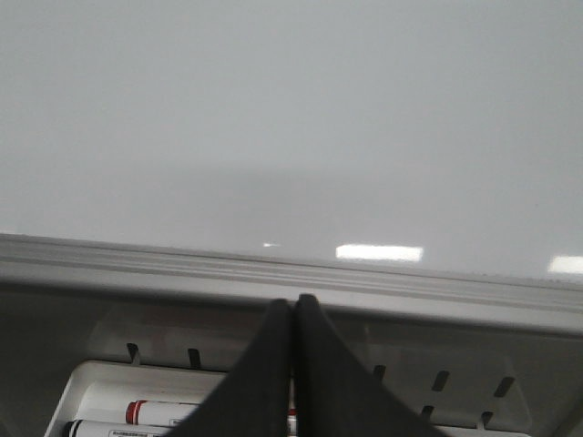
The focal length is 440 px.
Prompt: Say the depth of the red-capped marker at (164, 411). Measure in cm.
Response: Approx. 28.7 centimetres

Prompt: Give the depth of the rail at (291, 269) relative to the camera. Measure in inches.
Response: Approx. 7.6 inches

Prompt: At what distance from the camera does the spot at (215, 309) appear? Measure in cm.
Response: Approx. 19.5 centimetres

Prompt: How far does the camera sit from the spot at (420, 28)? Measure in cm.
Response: Approx. 19.7 centimetres

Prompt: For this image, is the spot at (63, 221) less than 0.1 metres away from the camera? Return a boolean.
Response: False

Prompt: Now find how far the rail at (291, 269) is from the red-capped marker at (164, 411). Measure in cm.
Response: Approx. 16.2 centimetres

